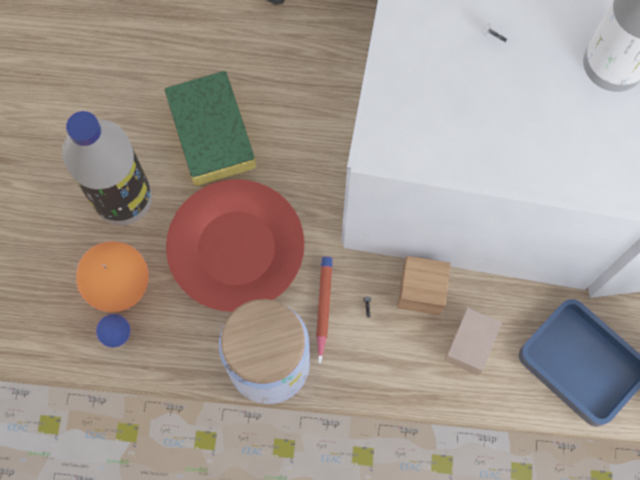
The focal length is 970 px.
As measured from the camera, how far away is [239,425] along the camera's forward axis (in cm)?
188.9

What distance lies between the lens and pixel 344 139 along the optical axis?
3.612ft

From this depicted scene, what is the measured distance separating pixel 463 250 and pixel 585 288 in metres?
0.15

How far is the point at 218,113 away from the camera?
107.5 centimetres

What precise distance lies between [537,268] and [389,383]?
0.639ft

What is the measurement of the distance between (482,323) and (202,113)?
0.38m

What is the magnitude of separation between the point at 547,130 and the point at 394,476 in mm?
1145

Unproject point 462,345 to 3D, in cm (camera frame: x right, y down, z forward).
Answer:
(14.6, 10.8, 99.9)

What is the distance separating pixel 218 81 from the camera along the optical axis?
1.09 metres

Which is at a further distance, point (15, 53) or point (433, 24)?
point (15, 53)

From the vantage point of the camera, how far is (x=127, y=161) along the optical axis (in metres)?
0.95

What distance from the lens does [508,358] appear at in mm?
1027

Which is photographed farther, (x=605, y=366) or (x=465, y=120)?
(x=605, y=366)

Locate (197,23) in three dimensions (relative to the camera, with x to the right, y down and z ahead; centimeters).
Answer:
(-14.4, -25.4, 114.4)

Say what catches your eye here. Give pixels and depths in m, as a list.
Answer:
- ball (113,330): 1.000 m
- bottle (106,168): 0.933 m

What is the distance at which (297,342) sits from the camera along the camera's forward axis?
0.90 meters

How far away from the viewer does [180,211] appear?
1057 millimetres

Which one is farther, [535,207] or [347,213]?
[347,213]
